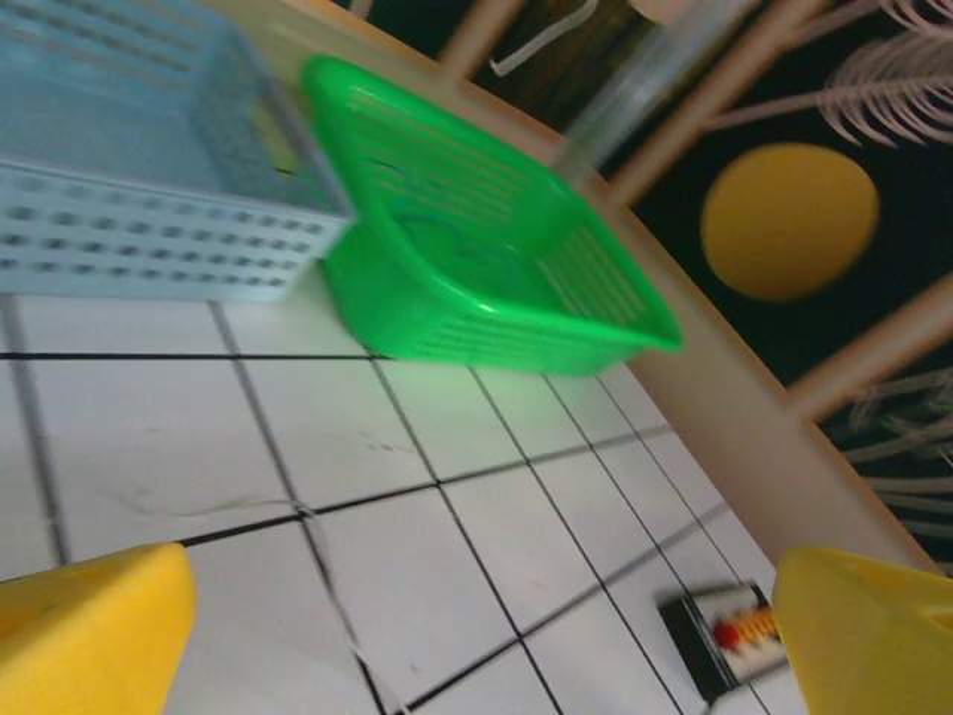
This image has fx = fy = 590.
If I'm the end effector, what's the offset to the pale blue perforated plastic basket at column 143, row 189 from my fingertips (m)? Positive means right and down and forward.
-0.144, -0.026, +0.188
